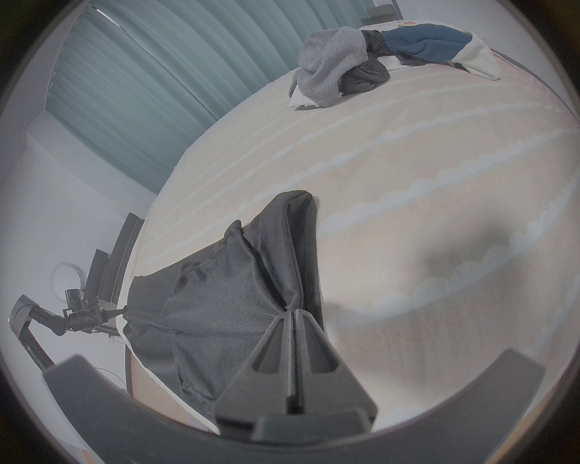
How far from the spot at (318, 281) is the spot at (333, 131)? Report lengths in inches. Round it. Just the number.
8
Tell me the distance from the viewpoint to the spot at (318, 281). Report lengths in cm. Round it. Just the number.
12
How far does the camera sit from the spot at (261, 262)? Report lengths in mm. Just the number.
133
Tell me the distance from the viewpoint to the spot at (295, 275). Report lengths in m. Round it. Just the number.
0.11
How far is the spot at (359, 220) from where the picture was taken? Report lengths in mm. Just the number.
122
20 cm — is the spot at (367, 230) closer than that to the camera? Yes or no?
Yes
